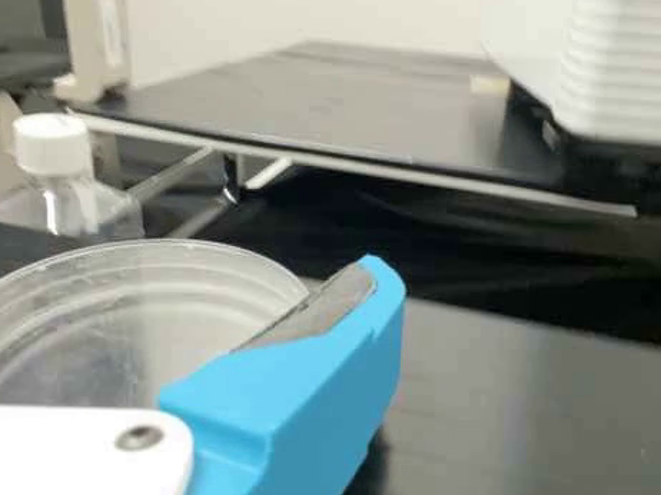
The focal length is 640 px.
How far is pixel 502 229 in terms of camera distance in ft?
2.401

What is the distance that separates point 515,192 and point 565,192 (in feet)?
0.095

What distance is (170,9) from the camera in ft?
3.768

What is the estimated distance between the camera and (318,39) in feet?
3.554

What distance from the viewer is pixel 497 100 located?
607 mm

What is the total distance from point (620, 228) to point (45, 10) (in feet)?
3.825

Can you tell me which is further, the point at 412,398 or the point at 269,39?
the point at 269,39

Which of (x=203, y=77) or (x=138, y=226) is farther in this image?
(x=203, y=77)

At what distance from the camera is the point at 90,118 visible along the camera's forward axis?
0.478 metres

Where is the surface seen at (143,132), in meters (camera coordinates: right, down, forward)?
(-0.137, -0.084, 0.472)

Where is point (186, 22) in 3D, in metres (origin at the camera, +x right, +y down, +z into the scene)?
(-0.258, -0.405, 1.147)

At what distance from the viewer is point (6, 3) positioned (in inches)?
49.78

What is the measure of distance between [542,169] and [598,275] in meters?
0.269

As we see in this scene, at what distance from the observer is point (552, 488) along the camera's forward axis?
0.537 ft

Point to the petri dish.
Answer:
(130, 319)

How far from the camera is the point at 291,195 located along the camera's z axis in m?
0.797

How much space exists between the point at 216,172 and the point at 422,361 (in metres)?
0.636
